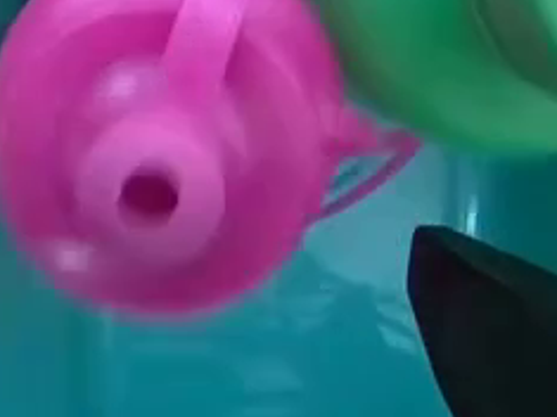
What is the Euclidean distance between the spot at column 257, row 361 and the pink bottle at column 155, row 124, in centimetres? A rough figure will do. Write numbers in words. twenty-one centimetres
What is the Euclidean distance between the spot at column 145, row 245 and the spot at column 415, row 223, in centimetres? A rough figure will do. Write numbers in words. twenty centimetres
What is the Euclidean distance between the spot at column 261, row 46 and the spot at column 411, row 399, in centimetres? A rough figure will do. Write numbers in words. twenty-two centimetres
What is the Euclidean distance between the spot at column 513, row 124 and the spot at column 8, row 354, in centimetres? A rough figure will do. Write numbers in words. fourteen centimetres
